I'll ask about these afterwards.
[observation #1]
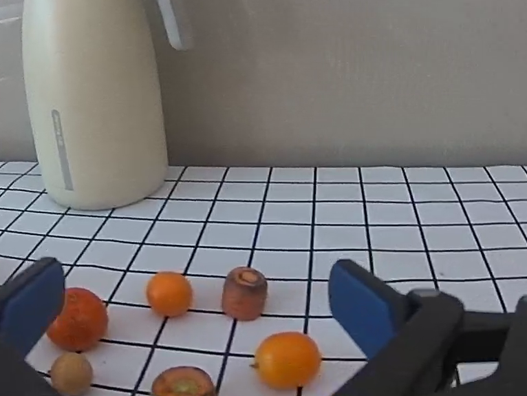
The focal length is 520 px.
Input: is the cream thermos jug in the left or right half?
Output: left
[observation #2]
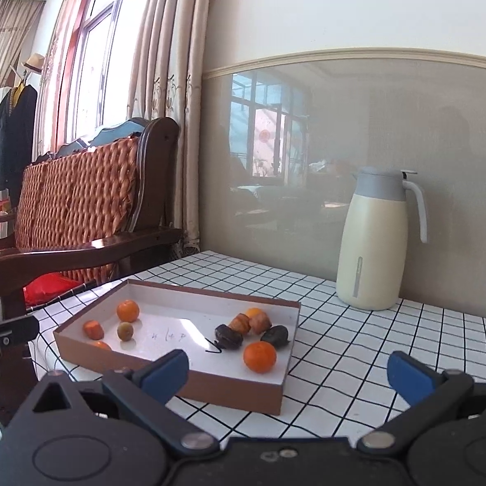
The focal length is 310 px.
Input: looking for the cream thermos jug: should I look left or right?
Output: right
